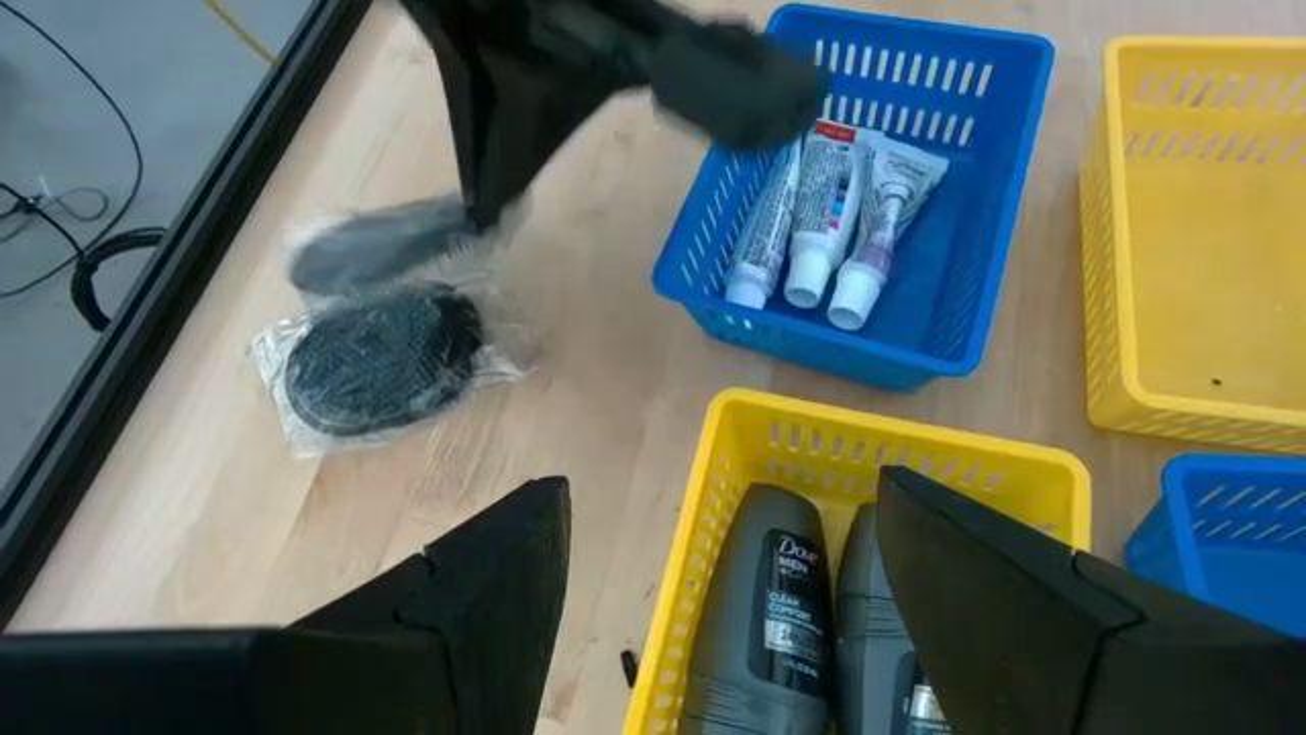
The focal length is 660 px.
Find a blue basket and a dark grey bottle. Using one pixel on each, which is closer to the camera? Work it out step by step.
Blue basket: at (941, 82), depth ≈ 28.2 cm
Dark grey bottle: at (760, 682), depth ≈ 19.1 cm
Compare the depths: 19.1 < 28.2
Closer: dark grey bottle
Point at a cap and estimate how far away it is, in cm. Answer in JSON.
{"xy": [854, 297], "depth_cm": 25.7}
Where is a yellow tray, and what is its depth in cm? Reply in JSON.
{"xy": [813, 448], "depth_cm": 22.4}
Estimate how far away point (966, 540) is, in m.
0.079
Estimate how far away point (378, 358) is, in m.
0.298
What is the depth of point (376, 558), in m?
0.272
